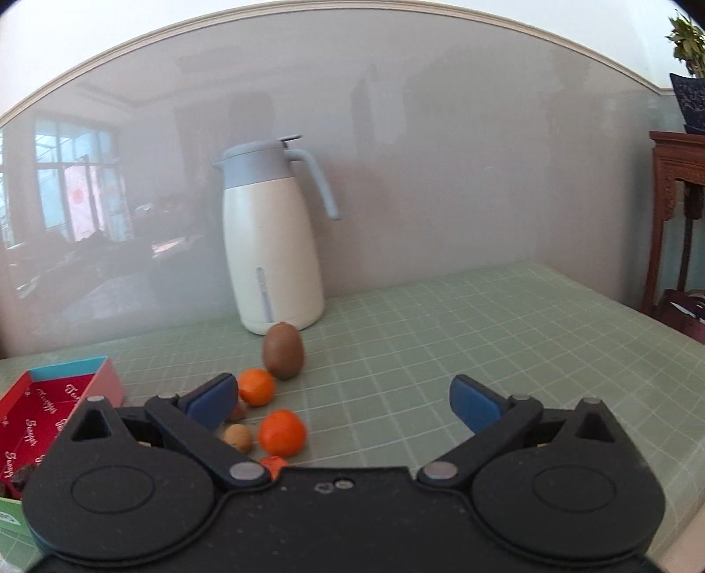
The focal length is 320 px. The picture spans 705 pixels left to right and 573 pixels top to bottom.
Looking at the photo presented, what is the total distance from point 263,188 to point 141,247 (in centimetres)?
27.5

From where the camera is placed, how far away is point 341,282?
567 millimetres

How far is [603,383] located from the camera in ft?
0.801

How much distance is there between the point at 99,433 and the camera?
67mm

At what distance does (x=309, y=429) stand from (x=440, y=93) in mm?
569

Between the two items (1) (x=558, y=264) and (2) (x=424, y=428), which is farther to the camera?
(1) (x=558, y=264)

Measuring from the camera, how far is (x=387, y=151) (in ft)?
1.679

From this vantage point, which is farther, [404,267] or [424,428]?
[404,267]

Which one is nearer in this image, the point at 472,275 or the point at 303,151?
the point at 303,151

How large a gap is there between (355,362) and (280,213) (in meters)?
0.208

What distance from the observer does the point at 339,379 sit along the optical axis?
0.340 m

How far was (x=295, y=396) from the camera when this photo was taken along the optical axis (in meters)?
0.320

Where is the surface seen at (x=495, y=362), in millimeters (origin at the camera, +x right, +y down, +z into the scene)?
(161, 69, 322)

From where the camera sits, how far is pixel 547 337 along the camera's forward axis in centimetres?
34.5

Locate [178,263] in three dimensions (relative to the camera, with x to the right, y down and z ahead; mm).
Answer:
(-286, -60, 511)

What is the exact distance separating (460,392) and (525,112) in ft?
2.200

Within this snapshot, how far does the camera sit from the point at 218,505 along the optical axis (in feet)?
0.149

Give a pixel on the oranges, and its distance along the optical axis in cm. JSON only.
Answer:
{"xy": [257, 387], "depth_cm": 29.7}
